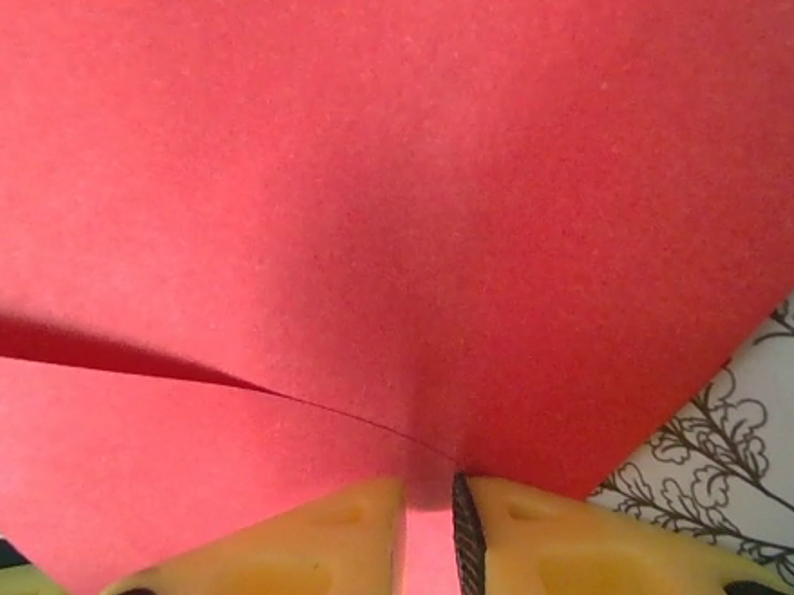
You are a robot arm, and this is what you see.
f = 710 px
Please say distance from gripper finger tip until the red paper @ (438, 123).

Distance is 2.1 in.

